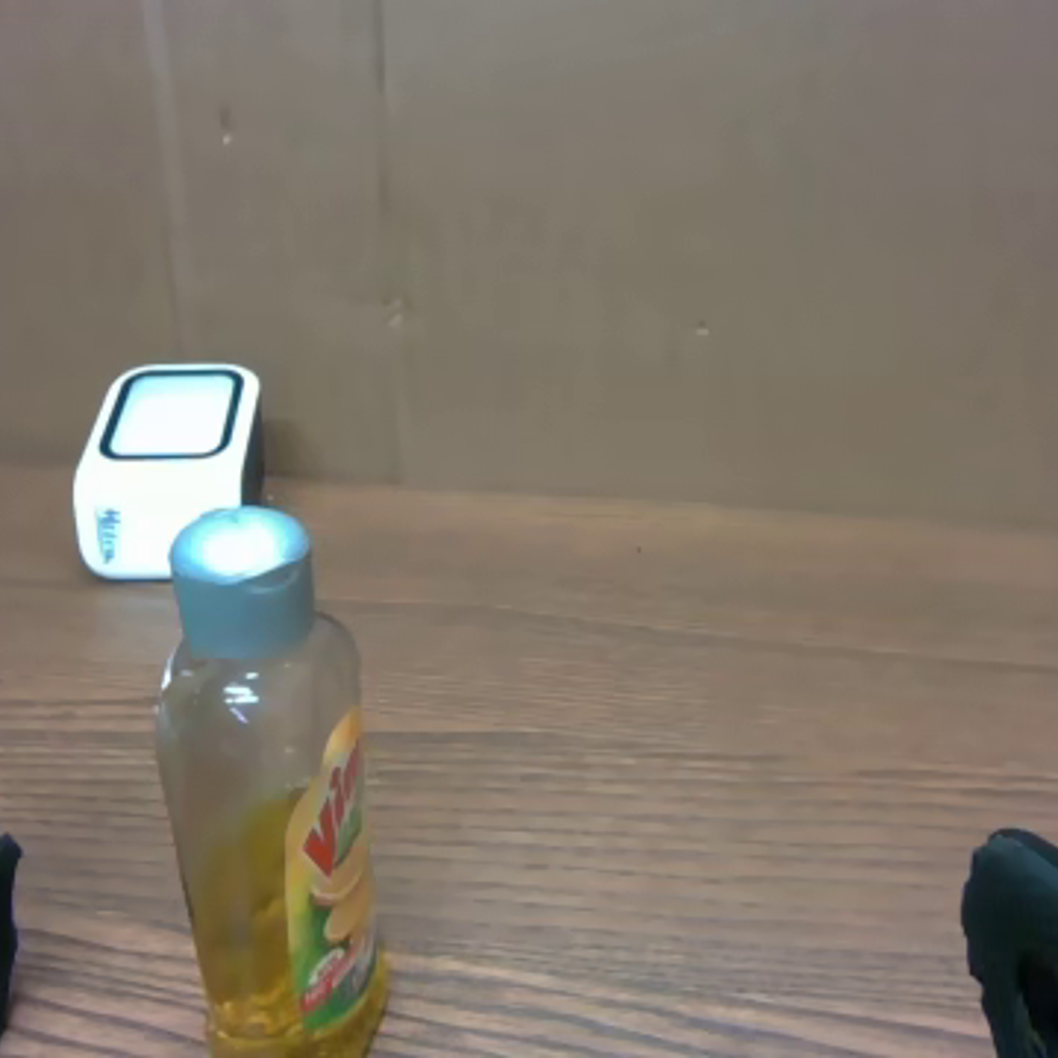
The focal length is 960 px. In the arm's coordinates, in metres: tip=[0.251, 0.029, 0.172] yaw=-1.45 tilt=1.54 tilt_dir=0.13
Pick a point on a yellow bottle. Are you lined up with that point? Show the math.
Yellow bottle: at (263, 692)
Spot straight below the gripper: below the image
Error right in the image: about -0.057 m
Error up in the image: about 0.107 m
Image right, in the arm's axes = (cos(yaw), sin(yaw)) = (cos(-1.45), sin(-1.45)) = (0.121, -0.993)
Image up, in the arm's axes = (-sin(yaw), cos(yaw)) = (0.993, 0.121)
Move = error right * image right + error up * image up = -0.057 * (0.121, -0.993) + 0.107 * (0.993, 0.121) = (0.099, 0.070) m
New position = tip + move = (0.251, 0.029) + (0.099, 0.070) = (0.350, 0.099) m
Length of the move = sqrt(0.099^2 + 0.070^2) = 0.121 m
Lined up (within 0.02 m)? 0.121 >= 0.02, so no
